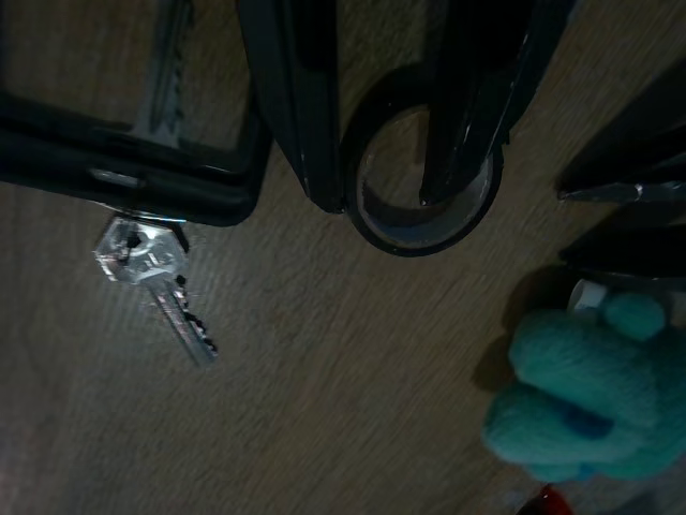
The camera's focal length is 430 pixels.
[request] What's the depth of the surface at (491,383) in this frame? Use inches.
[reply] 7.5 in.
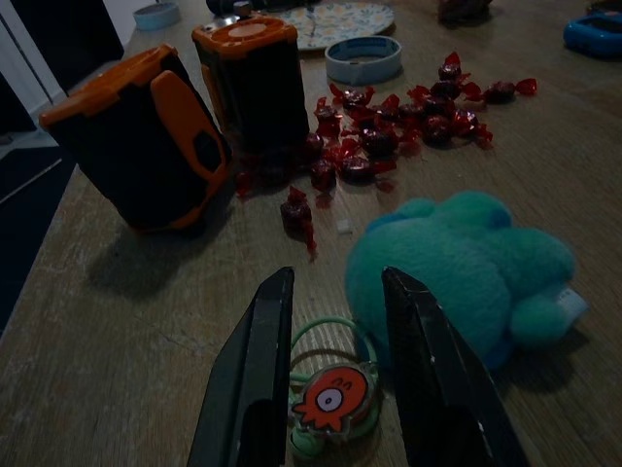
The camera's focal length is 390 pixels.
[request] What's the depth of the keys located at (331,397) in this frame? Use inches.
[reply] 5.9 in.
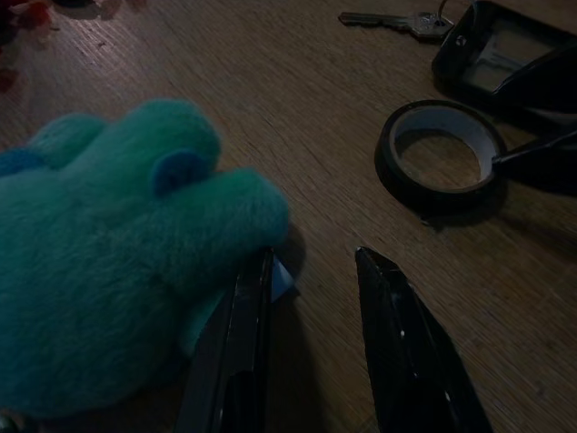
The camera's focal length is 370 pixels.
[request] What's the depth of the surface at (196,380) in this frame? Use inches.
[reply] 2.6 in.
